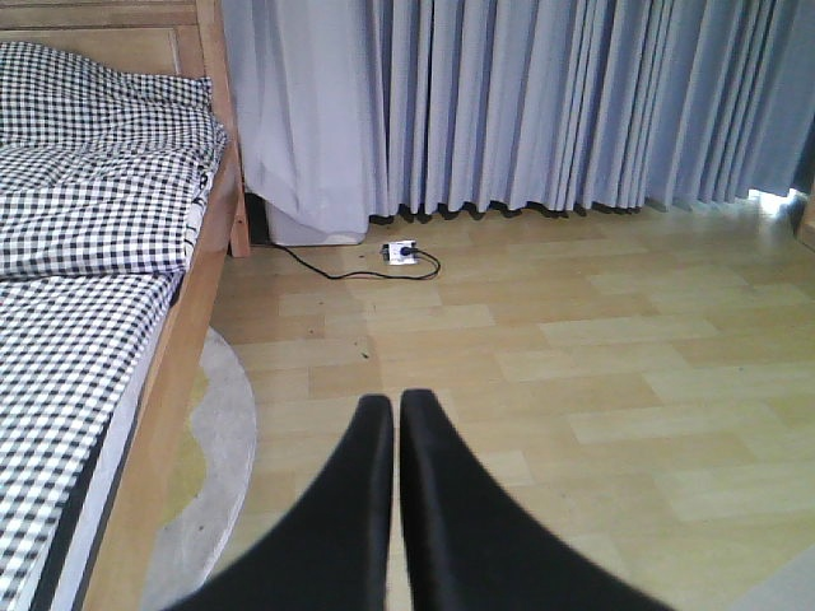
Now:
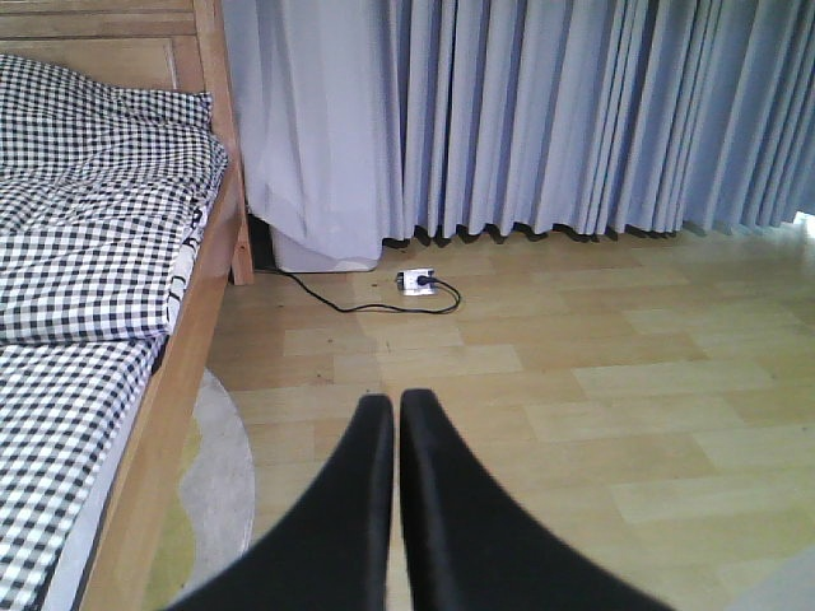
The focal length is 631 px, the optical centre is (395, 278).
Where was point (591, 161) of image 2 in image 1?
[559, 142]
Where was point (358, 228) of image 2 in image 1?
[346, 204]
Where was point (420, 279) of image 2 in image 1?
[404, 250]
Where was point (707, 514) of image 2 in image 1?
[650, 436]
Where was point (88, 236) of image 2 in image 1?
[114, 189]
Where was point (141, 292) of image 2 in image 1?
[163, 233]
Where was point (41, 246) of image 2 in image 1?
[75, 196]
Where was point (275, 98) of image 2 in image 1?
[269, 84]
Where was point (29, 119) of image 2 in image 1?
[49, 99]
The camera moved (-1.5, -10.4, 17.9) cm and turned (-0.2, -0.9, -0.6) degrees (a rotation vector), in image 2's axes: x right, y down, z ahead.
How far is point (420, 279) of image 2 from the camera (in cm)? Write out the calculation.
In image 1: (404, 250)
Lens distortion: small
With the camera's turn undone = (404, 250) rotated by (0.2, 0.9, 0.6) degrees = (414, 248)
Disparity in y = 248 - 279 = -31 px
Pixels from centre = 248 - 278 = -30 px
Depth = (focal length × move down - pixels from centre × move ahead) / disparity = (631 × (-10.4) - (-30) × 17.9) / (-31) = (-6562.4 - (-537)) / (-31) = -6025.4 / (-31) = 194.4 cm
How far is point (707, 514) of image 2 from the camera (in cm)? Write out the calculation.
In image 1: (650, 436)
Lens distortion: small
With the camera's turn undone = (650, 436) rotated by (0.2, 0.9, 0.6) degrees = (660, 437)
Disparity in y = 437 - 514 = -77 px
Pixels from centre = 437 - 278 = 159 px
Depth = (focal length × move down - pixels from centre × move ahead) / disparity = (631 × (-10.4) - 159 × 17.9) / (-77) = (-6562.4 - 2846.1) / (-77) = -9408.5 / (-77) = 122.2 cm
